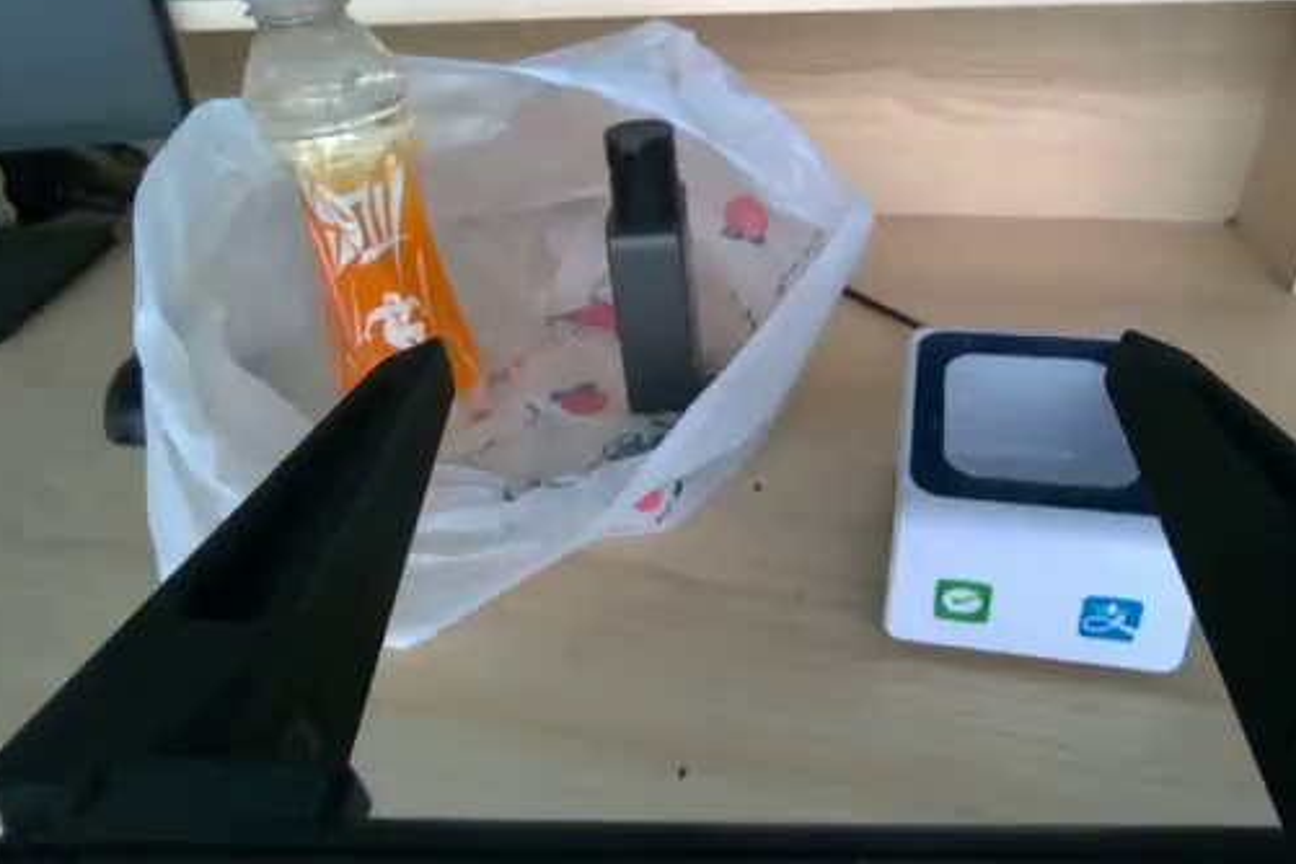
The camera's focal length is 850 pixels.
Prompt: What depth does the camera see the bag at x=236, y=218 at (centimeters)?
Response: 39.2

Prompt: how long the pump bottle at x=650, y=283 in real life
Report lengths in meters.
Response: 0.143

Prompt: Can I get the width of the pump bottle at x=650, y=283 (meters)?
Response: 0.038

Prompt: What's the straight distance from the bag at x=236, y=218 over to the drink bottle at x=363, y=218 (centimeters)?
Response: 7.9

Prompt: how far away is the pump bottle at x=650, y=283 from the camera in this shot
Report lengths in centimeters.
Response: 39.6

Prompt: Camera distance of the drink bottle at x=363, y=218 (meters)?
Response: 0.362

